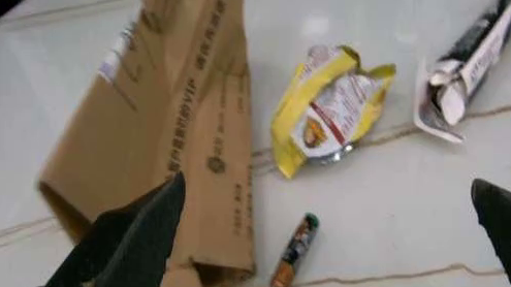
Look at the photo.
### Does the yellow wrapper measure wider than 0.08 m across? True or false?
false

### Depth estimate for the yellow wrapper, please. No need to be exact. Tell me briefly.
Around 0.23 m.

